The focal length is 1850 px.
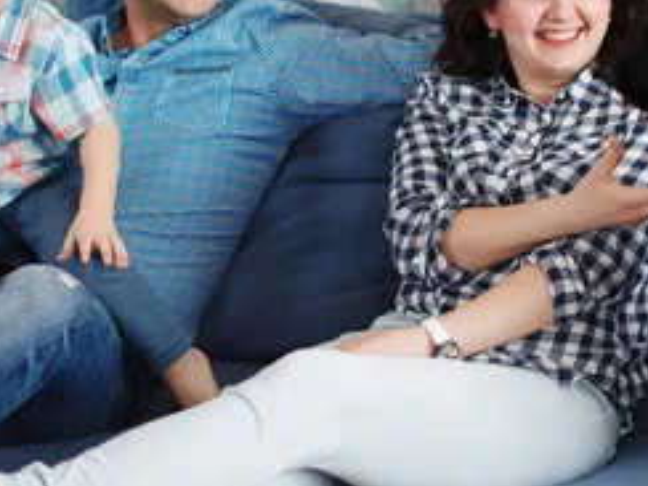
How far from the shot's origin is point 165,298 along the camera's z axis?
8.48 feet

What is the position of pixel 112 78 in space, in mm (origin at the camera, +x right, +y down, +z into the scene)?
(-309, -241, 2705)

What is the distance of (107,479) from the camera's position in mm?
1897

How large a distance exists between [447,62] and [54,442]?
0.72m

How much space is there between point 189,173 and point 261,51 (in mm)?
209

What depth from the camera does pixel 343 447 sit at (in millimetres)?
2015

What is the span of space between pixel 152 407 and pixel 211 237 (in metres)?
0.25

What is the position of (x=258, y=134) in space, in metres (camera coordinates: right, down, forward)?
(-0.09, -0.16, 2.65)

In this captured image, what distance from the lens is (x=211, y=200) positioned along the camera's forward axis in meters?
2.62

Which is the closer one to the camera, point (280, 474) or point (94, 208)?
point (280, 474)

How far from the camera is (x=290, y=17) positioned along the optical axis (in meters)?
2.75

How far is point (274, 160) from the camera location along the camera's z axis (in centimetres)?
268

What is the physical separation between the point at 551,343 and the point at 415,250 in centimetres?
23

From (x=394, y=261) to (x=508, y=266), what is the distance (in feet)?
0.97

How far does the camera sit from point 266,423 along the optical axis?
196 centimetres

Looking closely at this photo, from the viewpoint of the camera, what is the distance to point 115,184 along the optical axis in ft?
8.26

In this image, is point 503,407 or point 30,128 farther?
point 30,128

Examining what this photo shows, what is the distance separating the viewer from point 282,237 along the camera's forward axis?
2669 mm

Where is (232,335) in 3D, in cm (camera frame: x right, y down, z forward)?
(-13, 13, 270)

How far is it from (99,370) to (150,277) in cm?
24

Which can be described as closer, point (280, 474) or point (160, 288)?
point (280, 474)
